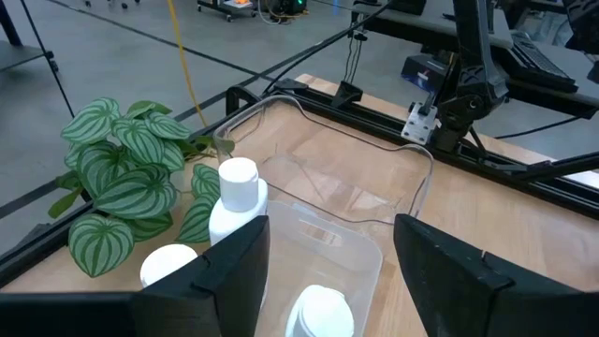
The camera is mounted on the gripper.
> Which horizontal side of the robot's hand does the white squeeze bottle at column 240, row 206 occupy in the photo?
[A] right [B] left
B
> From the white squeeze bottle at column 240, row 206, in which camera directions and by how much does the white cap at column 238, row 169 lie? Left/right, up/down, forward/back please.
[A] left 0.0 inches, down 1.0 inches, back 0.2 inches [B] left 0.0 inches, up 1.0 inches, back 0.2 inches
B
